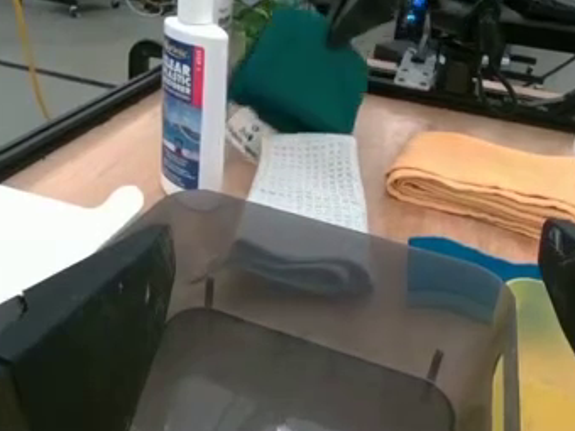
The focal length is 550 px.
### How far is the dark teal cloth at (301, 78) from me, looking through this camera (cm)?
54.6 cm

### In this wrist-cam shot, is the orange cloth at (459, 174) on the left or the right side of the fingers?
right

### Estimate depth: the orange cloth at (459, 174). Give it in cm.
49.9 cm

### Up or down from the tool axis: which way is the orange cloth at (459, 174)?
down

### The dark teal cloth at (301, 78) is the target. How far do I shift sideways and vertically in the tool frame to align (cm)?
1.4 cm to the left, 6.9 cm down

